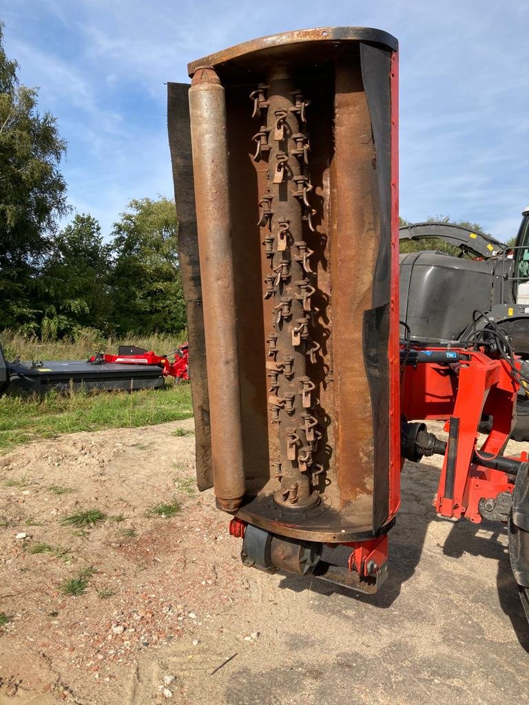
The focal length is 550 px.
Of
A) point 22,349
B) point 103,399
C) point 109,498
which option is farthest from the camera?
point 22,349

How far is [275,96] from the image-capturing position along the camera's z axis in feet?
8.25

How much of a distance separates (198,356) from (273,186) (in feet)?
3.01

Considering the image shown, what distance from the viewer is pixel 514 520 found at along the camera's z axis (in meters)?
2.75

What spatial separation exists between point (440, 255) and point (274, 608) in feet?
25.7

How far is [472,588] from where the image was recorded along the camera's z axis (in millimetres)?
3736

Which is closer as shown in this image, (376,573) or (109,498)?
(376,573)

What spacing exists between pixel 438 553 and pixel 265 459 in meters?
2.06

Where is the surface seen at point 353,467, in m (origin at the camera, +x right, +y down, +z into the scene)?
(0.44, 0.57, 2.74)

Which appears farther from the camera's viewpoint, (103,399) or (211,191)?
(103,399)

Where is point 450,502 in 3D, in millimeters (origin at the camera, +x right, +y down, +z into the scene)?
(1074, 868, 3189)

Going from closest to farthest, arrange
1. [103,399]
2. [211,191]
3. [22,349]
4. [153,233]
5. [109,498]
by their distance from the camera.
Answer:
[211,191] < [109,498] < [103,399] < [22,349] < [153,233]

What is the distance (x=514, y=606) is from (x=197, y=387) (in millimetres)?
2490

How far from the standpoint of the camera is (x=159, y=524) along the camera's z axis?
4730mm

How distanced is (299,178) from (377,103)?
0.47 metres

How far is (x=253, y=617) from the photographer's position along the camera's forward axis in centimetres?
333

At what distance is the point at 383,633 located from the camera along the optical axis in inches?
125

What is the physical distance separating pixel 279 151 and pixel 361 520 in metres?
1.75

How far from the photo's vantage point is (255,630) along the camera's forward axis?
3193mm

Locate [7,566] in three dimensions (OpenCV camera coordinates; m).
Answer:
(-1.80, 1.50, 3.88)

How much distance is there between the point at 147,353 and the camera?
35.9ft

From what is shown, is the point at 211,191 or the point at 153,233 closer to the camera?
the point at 211,191

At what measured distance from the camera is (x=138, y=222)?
27.1 metres
